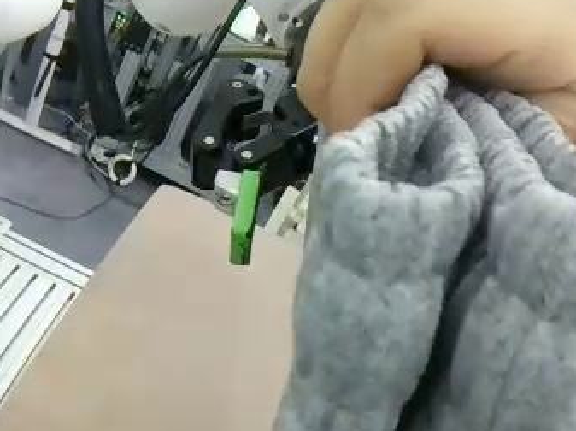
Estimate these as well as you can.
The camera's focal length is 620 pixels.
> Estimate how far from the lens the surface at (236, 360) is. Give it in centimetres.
Approximately 63.4 centimetres.
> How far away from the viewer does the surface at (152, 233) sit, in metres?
Approximately 0.755 metres.
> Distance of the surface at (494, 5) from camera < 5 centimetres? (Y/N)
N.
